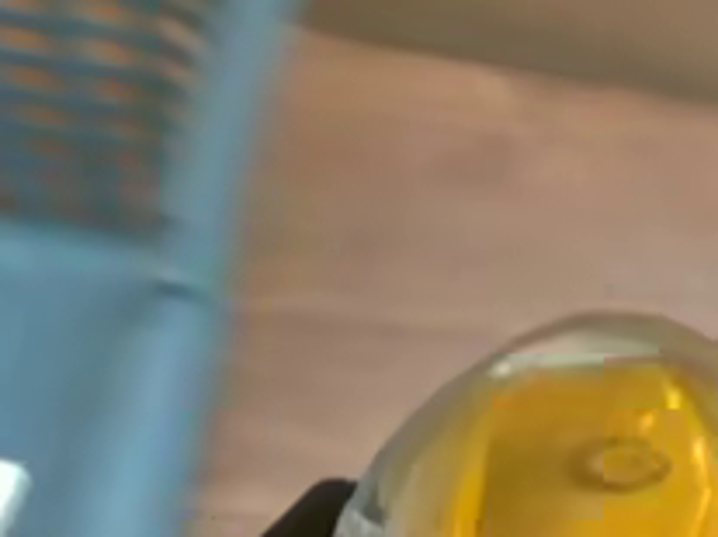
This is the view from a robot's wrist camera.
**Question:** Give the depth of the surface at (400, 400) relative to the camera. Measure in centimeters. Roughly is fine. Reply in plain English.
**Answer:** The surface at (400, 400) is at a depth of 56 centimeters.

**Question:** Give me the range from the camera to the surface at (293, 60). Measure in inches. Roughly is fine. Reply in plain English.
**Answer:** Looking through the camera, the surface at (293, 60) is about 26 inches away.

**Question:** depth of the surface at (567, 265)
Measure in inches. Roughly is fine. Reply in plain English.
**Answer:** The surface at (567, 265) is at a depth of 23 inches.

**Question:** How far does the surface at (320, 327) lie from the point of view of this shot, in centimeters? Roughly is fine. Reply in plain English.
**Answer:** The distance between the lens and the surface at (320, 327) is 58 centimeters.

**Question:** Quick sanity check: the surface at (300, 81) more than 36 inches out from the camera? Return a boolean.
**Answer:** False

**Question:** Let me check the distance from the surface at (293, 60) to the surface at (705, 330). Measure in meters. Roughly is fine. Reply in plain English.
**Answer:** From the surface at (293, 60) to the surface at (705, 330) it is 0.28 meters.

